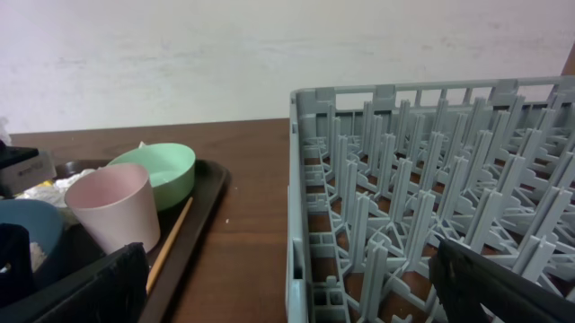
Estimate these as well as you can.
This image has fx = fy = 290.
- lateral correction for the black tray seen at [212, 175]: 11.0 centimeters left.
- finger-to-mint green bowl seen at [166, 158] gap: 38.4 centimeters.
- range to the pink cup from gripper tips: 22.2 centimeters.
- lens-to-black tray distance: 43.2 centimeters.
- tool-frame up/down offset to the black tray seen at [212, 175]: 12.9 centimeters down.
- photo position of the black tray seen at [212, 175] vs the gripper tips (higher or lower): Higher.
